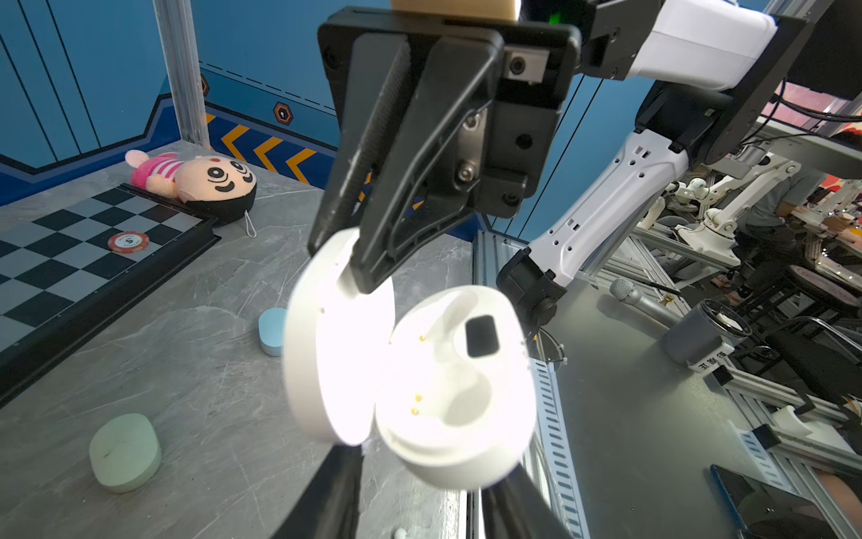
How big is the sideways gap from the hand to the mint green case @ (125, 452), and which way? Around 24.8 cm to the left.
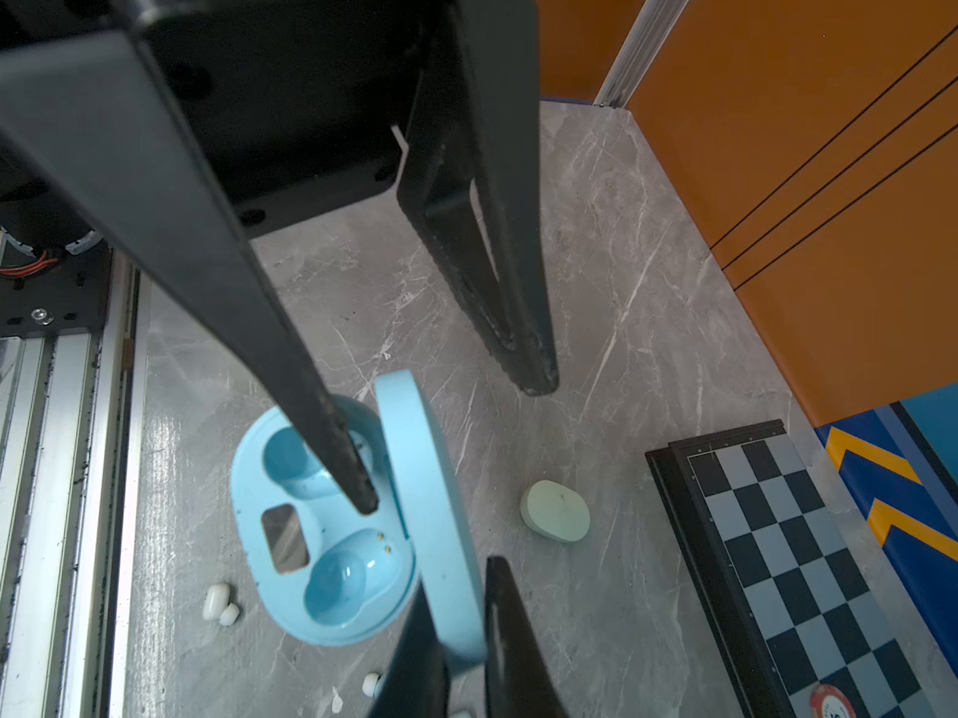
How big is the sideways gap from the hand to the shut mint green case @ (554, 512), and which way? Around 7.7 cm to the right.
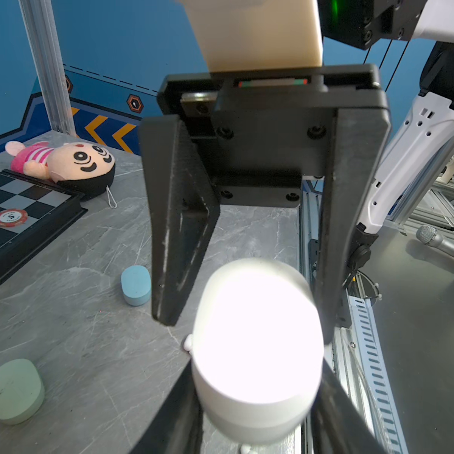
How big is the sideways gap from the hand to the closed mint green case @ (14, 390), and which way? Around 24.7 cm to the left.
